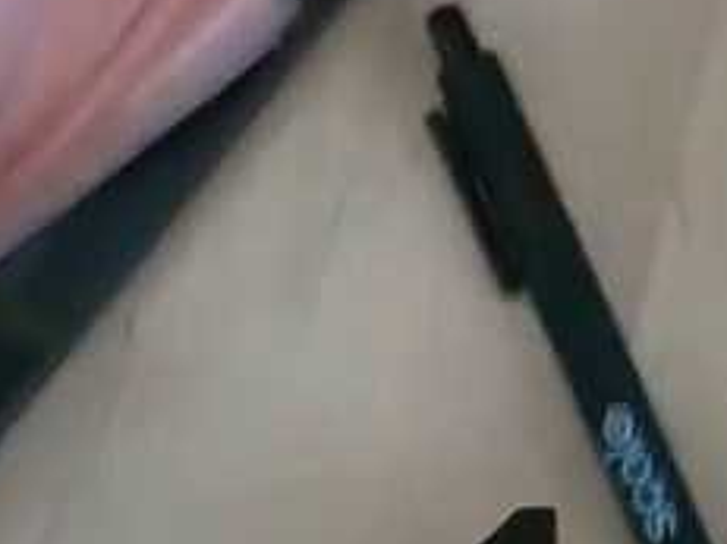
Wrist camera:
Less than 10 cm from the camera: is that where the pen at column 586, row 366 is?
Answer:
No.
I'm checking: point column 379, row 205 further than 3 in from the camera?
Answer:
Yes.
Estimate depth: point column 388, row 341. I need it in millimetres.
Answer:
About 149 mm.
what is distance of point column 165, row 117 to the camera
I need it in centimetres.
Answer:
About 15.3 cm.
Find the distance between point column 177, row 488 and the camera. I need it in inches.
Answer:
About 5.9 in.
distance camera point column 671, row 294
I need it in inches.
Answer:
About 5.6 in.
